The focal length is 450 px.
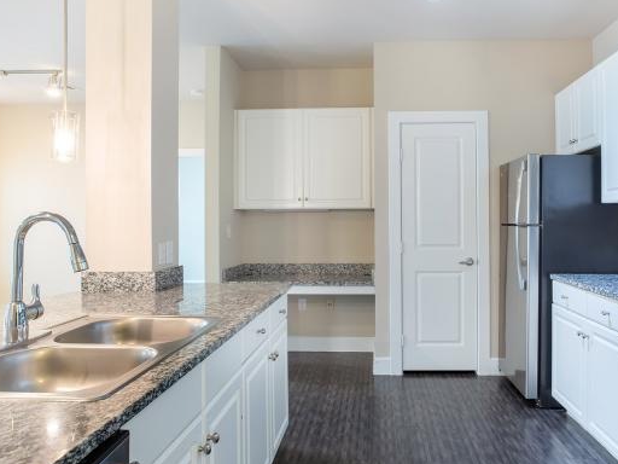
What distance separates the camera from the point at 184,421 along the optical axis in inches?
47.1

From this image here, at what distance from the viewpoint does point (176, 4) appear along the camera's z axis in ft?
8.82

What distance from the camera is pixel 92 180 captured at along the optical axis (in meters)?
2.46

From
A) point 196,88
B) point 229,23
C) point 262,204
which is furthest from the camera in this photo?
point 196,88

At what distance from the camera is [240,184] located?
4.27 metres

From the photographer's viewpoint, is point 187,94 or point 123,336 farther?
point 187,94

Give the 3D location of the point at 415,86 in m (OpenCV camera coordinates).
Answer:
(0.90, -1.20, 3.66)

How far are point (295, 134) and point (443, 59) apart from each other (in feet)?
4.75

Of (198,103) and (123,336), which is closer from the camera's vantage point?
(123,336)

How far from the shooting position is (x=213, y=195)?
13.0ft

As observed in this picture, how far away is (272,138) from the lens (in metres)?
4.20

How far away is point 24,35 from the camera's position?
12.6 ft

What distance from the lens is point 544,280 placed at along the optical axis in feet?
9.22

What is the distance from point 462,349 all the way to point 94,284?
270 cm

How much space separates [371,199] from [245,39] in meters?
1.70

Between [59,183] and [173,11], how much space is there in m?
4.01

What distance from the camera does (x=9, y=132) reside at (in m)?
5.94

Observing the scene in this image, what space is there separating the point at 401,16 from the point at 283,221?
2.16 metres

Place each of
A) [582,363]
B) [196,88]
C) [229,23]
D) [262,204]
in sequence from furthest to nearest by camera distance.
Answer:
[196,88]
[262,204]
[229,23]
[582,363]

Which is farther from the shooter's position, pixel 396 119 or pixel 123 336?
pixel 396 119

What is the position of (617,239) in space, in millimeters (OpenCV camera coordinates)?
(2015, 51, 2726)

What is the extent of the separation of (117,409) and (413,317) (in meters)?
3.03

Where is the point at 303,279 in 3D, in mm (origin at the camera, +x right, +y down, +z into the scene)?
(-32, 442, 4167)
